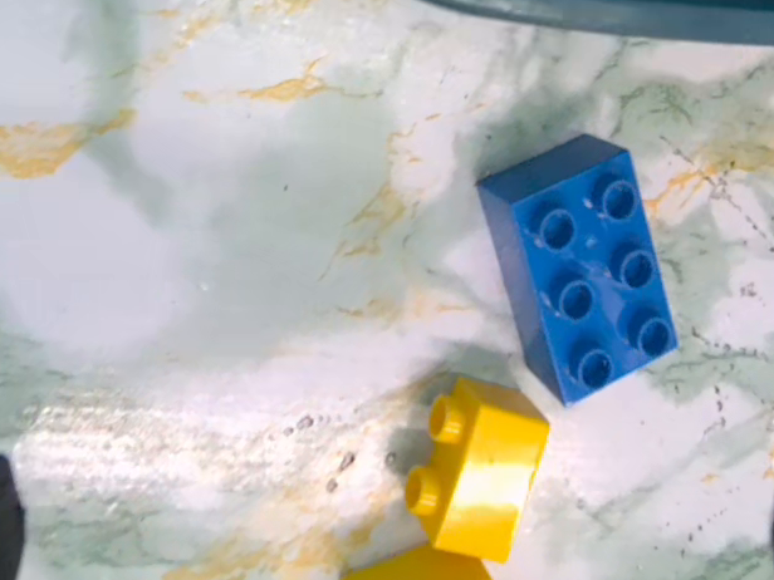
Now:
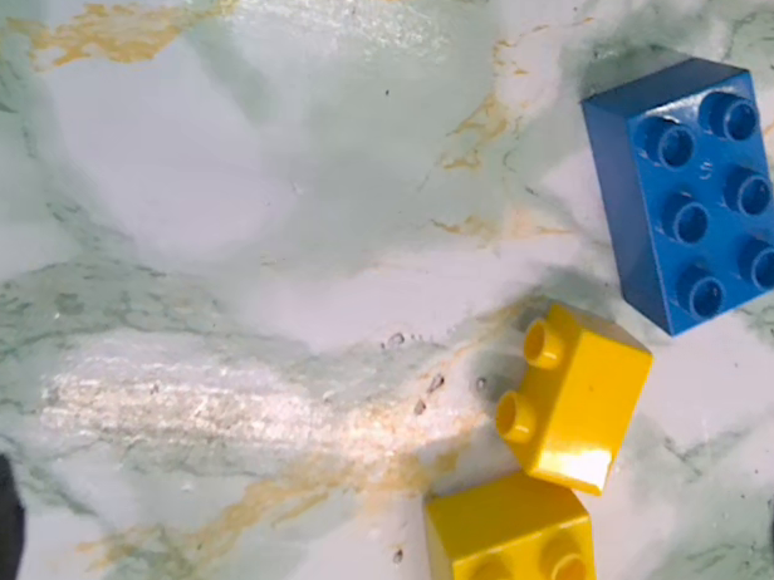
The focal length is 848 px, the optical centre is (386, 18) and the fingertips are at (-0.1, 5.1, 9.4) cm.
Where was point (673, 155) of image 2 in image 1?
[554, 237]
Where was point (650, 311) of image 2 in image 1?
[548, 381]
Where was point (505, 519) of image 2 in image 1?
out of view
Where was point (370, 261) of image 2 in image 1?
[276, 350]
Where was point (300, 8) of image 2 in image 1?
[197, 115]
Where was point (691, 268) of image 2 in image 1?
[580, 341]
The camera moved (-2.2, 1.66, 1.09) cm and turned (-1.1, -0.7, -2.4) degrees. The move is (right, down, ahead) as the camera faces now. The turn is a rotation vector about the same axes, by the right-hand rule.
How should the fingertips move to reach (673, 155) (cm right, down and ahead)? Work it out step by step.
Match in image 1: (554, 237)
Lens distortion: small
Without the rotation = (554, 237) rotated by (1.1, 0.7, 2.4) degrees = (555, 227)
Parallax in x = 555 - 673 = -118 px
Pixels from centre = 555 - 386 = 169 px
Depth = (focal length × move right - pixels from centre × move ahead) / parallax = (848 × (-2.2) - 169 × 1.09) / (-118) = (-1865.6 - 184.21) / (-118) = -2049.81 / (-118) = 17.4 cm
Right of the camera = (x - centre x) × depth / focal length = (673 - 386) × 17.4 / 848 = 5.9 cm
Down from the camera = (y - centre y) × depth / focal length = (155 - 18) × 17.4 / 848 = 2.8 cm
From the fingertips = (right, down, depth) - fingertips = (5.9, 2.8, 17.4) - (-0.1, 5.1, 9.4) = (6.0, -2.3, 8.0) cm
Between the fingers? no
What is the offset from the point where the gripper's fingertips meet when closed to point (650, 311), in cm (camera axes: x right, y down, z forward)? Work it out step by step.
Match in image 1: (548, 381)
Lens distortion: small
Without the rotation = (548, 381) rotated by (1.1, 0.7, 2.4) degrees = (542, 369)
Parallax in x = 542 - 650 = -108 px
Pixels from centre = 542 - 386 = 156 px
Depth = (focal length × move right - pixels from centre × move ahead) / parallax = (848 × (-2.2) - 156 × 1.09) / (-108) = (-1865.6 - 170.04) / (-108) = -2035.64 / (-108) = 18.8 cm
Right of the camera ≈ 5.9 cm
Down from the camera ≈ 6.1 cm
From the fingertips = (right, down, depth) - fingertips = (5.9, 6.1, 18.8) - (-0.1, 5.1, 9.4) = (6.0, 1.0, 9.4) cm
Between the fingers? no
